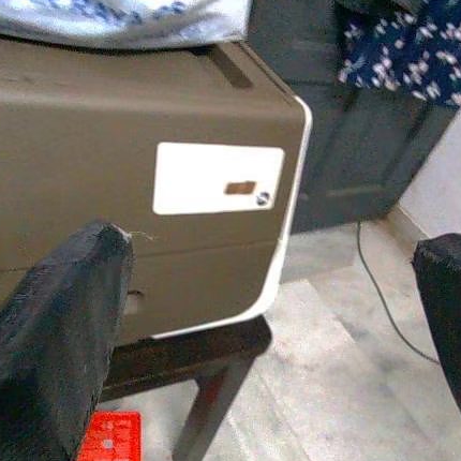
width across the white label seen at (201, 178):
50 mm
